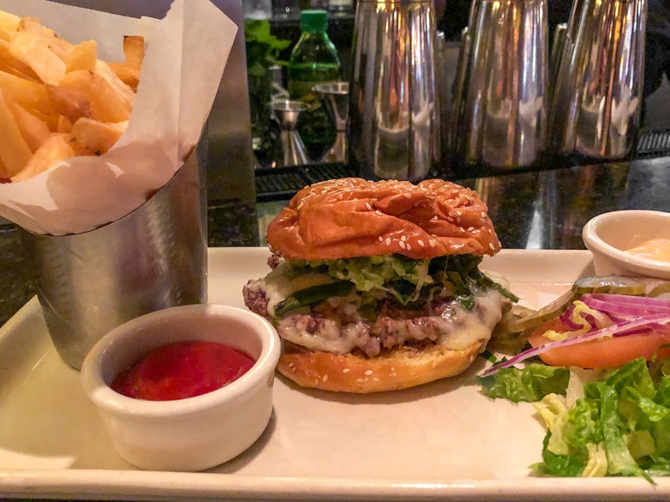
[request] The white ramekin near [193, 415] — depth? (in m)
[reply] 0.286 meters
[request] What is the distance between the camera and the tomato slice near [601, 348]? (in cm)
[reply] 33.8 centimeters
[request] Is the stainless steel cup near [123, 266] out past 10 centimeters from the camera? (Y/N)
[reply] Y
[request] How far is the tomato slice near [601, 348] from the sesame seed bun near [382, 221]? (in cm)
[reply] 11.6 centimeters
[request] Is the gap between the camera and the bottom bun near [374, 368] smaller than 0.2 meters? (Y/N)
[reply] N
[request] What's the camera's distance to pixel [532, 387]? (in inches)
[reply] 13.6 inches
